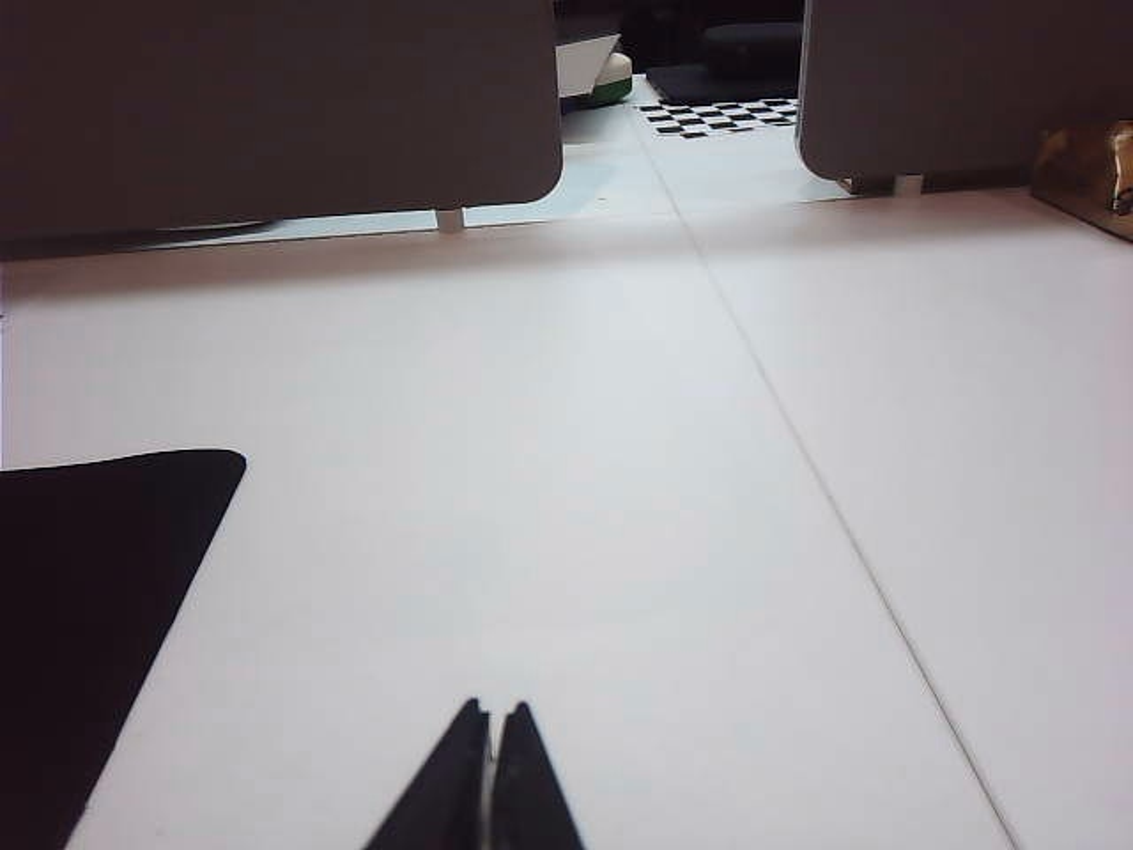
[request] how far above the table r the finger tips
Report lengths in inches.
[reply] Approximately 5.6 inches
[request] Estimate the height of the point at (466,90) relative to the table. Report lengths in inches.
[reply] Approximately 4.6 inches
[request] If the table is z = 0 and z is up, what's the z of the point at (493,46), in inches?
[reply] Approximately 5.8 inches
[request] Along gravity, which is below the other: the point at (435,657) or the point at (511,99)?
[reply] The point at (435,657)
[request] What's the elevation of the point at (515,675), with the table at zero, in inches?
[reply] Approximately 0.0 inches
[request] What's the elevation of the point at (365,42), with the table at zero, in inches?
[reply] Approximately 6.1 inches
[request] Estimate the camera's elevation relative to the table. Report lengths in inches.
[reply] Approximately 8.9 inches
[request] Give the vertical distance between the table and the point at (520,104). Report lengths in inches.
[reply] Approximately 4.1 inches
